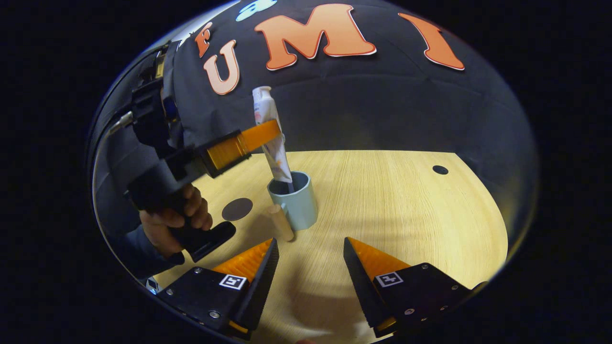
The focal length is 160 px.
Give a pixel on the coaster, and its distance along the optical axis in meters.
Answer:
[237, 209], 0.376 meters

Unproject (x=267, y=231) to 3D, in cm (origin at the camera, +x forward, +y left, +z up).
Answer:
(29.4, 8.3, -13.3)

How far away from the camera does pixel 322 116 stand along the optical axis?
1.603 ft

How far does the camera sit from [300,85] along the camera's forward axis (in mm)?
429

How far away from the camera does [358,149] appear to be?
531mm

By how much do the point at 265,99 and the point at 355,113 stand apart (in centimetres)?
35.5

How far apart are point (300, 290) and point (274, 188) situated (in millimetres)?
210

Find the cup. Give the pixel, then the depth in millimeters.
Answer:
(299, 202), 253 millimeters

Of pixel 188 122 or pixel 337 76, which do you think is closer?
pixel 337 76

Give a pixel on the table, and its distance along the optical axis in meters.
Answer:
(406, 210), 0.252 meters

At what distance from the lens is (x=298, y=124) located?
1.794ft

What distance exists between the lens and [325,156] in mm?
541

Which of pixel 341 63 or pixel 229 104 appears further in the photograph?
pixel 229 104

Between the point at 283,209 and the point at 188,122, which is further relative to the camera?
the point at 188,122

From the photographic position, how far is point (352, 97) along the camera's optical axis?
40.1 cm

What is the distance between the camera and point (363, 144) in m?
0.508

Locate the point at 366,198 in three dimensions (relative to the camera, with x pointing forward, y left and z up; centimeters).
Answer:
(31.4, -13.1, -5.5)

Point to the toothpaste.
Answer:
[276, 155]

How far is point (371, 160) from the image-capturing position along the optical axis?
1.497 ft

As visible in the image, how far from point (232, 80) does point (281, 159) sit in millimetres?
602

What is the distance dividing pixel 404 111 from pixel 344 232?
1.396ft
